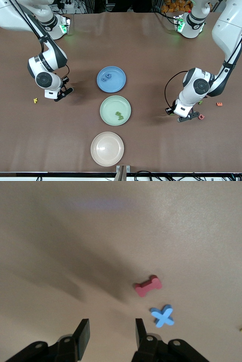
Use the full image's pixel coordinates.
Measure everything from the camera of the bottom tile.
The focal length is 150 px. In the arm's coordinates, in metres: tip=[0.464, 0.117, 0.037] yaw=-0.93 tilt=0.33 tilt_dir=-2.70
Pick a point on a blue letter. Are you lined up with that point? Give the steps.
Blue letter: pixel (163, 316)
Going straight down, the gripper lands at: (115, 302)
Gap right in the image ≈ 0.065 m
Gap up in the image ≈ -0.016 m
Image right, in the arm's axes = (cos(yaw), sin(yaw)) = (cos(-0.93), sin(-0.93)) = (0.598, -0.802)
Image up, in the arm's axes = (-sin(yaw), cos(yaw)) = (0.802, 0.598)
Move = gap right * image right + gap up * image up = 0.065 * (0.598, -0.802) + (-0.016) * (0.802, 0.598) = (0.026, -0.062) m
New position = tip + move = (0.464, 0.117) + (0.026, -0.062) = (0.490, 0.055) m
Distance to move = sqrt(0.026^2 + (-0.062)^2) = 0.067 m
Lined up (within 0.02 m)? 0.067 >= 0.02, so no
